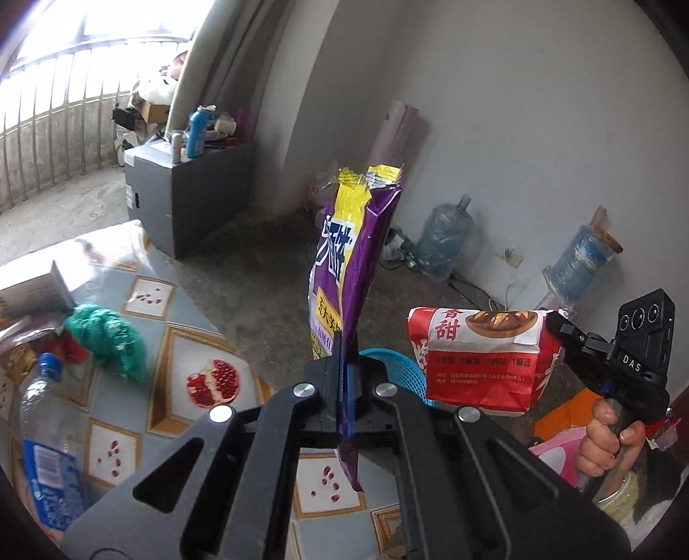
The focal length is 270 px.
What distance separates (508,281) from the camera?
1.42m

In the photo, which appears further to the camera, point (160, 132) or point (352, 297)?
point (160, 132)

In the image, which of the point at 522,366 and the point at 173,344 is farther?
the point at 173,344

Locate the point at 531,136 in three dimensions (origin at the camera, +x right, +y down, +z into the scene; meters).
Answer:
(1.009, -0.753, 1.038)

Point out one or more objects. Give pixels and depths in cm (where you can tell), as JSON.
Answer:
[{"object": "red bag", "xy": [478, 358], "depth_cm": 20.3}, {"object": "purple bag", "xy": [349, 276], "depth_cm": 10.1}, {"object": "bottle", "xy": [48, 440]}, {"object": "table", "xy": [181, 345], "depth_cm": 24.3}]

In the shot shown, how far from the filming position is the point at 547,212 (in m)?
1.15

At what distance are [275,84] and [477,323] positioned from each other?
4.516 feet

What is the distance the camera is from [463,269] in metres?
1.55

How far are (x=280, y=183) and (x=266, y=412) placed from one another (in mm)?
1354

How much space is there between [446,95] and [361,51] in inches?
21.04

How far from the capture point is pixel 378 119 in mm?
1435

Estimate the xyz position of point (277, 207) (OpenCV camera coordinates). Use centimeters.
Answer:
(-37.4, -36.1, 137.9)

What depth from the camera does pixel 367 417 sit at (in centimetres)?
7.2

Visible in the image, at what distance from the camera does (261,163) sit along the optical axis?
50.07 inches

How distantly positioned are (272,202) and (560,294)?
1.62 meters

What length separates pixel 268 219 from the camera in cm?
136.4

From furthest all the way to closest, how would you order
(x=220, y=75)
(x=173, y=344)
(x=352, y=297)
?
(x=220, y=75) > (x=173, y=344) > (x=352, y=297)

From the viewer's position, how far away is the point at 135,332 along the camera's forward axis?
185mm
